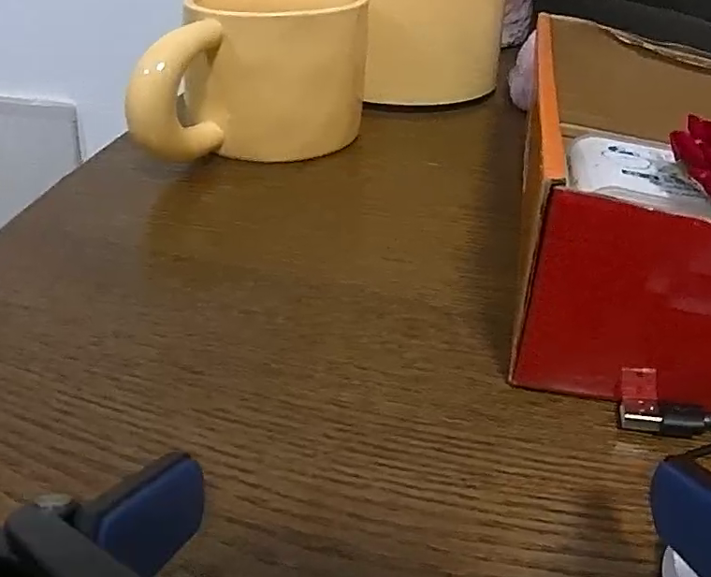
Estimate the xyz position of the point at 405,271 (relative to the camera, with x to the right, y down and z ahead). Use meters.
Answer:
(0.019, -0.006, 0.267)

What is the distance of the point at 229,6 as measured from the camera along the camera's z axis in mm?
358

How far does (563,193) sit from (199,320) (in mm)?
132

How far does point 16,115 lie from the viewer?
85.2 centimetres

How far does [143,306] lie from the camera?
244mm

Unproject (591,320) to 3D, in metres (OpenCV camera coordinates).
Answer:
(0.067, 0.009, 0.190)

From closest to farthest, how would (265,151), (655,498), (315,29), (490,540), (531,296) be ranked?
1. (655,498)
2. (490,540)
3. (531,296)
4. (315,29)
5. (265,151)

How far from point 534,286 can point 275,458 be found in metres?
0.087

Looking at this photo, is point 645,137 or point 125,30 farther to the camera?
point 125,30

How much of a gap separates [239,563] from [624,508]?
10.4 centimetres

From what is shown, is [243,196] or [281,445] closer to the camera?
[281,445]

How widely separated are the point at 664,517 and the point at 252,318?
0.156 m

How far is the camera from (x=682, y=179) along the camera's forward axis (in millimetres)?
250

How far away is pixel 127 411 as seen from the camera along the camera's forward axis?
0.661 feet

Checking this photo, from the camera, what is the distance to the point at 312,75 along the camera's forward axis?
320 millimetres

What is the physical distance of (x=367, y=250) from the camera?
28.0 centimetres

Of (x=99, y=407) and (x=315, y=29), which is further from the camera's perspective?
(x=315, y=29)

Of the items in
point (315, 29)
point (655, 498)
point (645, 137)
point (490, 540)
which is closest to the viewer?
point (655, 498)

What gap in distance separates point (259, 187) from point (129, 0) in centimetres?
54.1

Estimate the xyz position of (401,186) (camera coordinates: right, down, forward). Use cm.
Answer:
(2.1, -4.8, 32.5)

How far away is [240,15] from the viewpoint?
296mm

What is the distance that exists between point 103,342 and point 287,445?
0.079 metres

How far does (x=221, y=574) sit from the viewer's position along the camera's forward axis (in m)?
0.158
